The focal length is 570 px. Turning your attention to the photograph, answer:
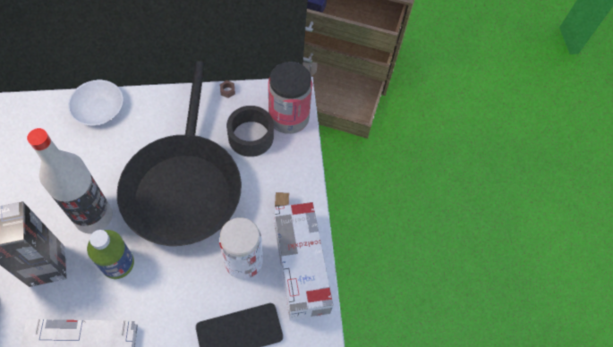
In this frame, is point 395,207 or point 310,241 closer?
point 310,241

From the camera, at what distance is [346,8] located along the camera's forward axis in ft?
6.221

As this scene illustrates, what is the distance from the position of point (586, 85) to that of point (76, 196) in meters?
2.041

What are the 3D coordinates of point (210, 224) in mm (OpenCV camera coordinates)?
(-186, 100, 1104)

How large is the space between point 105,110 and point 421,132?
1280mm

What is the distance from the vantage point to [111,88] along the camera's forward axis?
122.0cm

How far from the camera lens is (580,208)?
6.715 ft

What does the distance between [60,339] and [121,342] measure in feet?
0.346

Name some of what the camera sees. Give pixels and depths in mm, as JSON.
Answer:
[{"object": "bowl", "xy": [95, 102], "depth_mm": 1221}, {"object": "phone", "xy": [238, 332], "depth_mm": 1009}, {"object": "jar", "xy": [290, 97], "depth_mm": 1092}]

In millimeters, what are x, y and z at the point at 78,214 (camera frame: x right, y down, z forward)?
(-407, 73, 1003)

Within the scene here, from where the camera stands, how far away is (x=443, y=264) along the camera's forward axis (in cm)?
192.6

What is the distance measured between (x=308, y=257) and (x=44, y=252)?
45.1cm

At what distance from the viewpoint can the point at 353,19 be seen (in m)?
1.876

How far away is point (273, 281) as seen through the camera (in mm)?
1064

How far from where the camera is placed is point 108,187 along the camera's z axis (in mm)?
1134

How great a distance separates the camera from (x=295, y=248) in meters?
1.025
